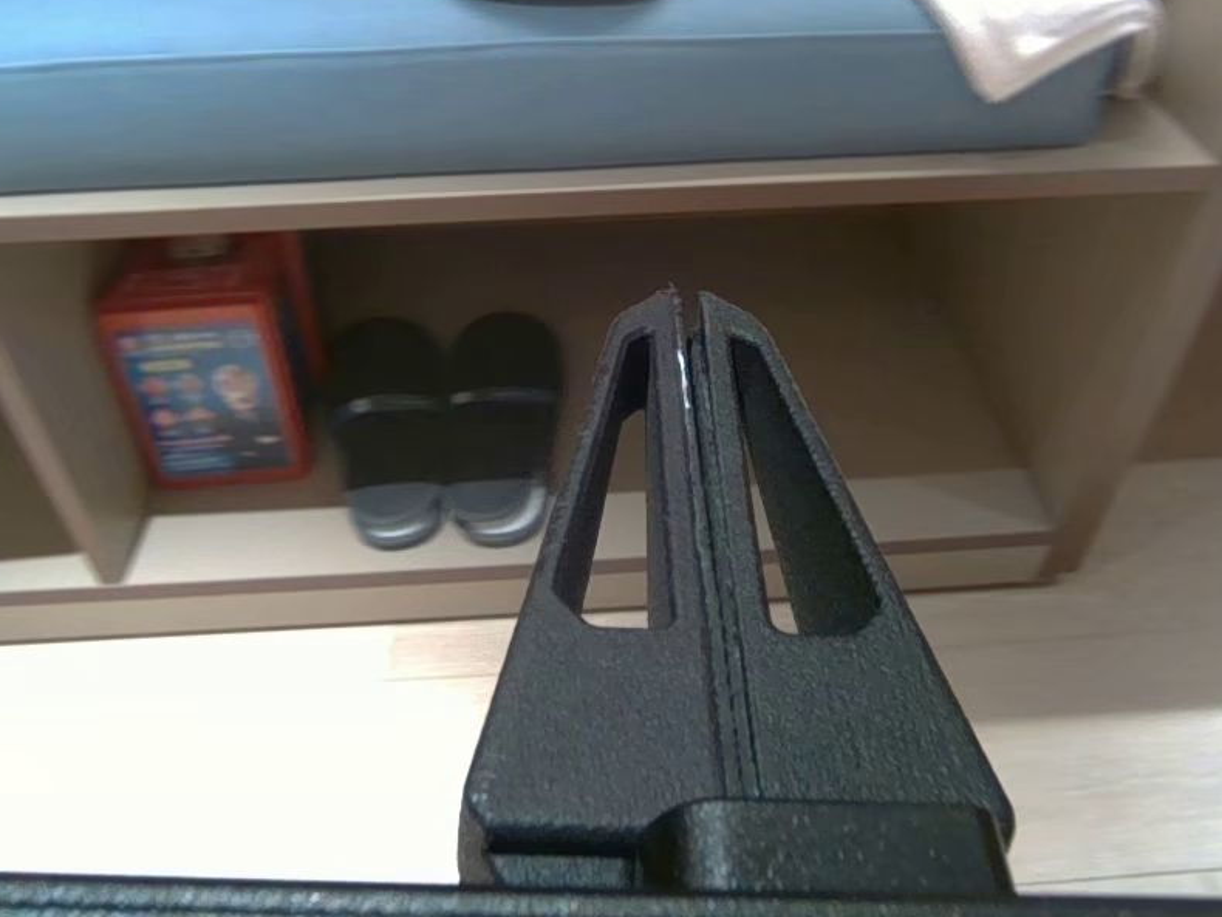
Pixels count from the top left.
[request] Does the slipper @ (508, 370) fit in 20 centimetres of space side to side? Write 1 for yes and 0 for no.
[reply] 1
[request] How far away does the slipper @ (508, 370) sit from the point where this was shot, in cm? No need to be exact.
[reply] 96
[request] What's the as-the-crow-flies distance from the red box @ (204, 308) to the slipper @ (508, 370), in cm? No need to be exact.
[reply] 29
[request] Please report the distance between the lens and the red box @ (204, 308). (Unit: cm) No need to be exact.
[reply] 78
